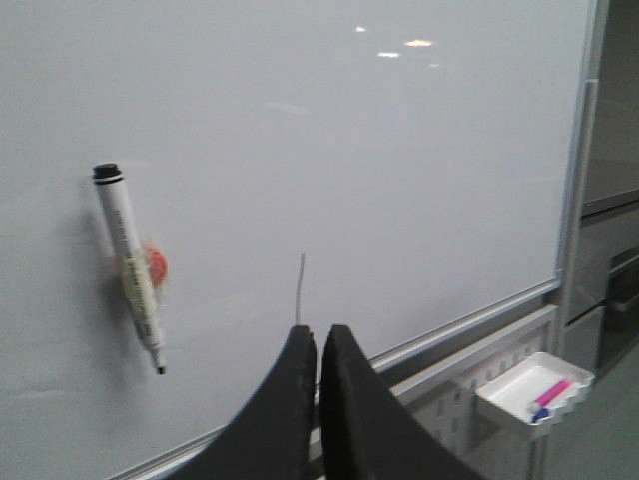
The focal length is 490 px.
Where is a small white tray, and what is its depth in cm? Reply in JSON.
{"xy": [504, 399], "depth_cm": 68.4}
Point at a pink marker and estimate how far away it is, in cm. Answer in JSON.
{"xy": [549, 395], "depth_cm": 69.7}
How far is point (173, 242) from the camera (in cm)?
32.6
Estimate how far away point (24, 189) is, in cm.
26.3
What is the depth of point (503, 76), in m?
0.563
